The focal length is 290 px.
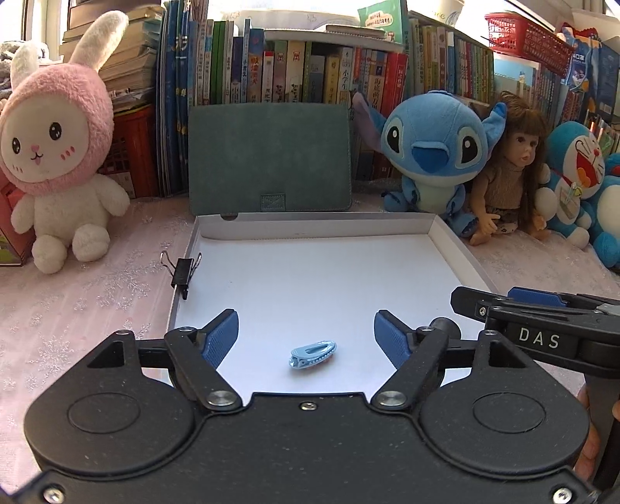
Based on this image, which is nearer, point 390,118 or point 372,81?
point 390,118

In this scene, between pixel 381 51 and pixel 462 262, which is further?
pixel 381 51

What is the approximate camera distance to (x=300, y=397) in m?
0.061

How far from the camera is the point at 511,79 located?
382 mm

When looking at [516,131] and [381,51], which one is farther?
[381,51]

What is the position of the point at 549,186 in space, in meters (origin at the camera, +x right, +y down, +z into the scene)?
(0.443, -0.106, 0.387)

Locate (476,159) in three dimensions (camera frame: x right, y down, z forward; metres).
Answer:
(0.212, -0.106, 0.310)

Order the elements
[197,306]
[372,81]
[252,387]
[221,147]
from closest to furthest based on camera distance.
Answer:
[252,387] → [197,306] → [221,147] → [372,81]

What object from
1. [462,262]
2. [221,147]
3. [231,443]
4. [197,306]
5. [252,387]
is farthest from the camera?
[221,147]

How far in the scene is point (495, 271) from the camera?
0.328 meters

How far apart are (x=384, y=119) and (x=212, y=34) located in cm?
27.1

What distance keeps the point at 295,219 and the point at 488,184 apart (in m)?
0.311

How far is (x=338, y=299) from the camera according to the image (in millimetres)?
271

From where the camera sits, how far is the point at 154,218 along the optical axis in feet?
1.127

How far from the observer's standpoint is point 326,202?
382 mm

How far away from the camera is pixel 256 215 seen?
318 millimetres

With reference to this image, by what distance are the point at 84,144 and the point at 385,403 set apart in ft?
1.088

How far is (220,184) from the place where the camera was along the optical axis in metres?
0.349

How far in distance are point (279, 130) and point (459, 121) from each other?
0.227 meters

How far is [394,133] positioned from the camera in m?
0.342

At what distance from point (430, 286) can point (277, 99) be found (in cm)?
32.7

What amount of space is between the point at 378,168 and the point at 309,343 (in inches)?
12.60

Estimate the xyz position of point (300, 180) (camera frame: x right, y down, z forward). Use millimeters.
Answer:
(-10, -82, 370)
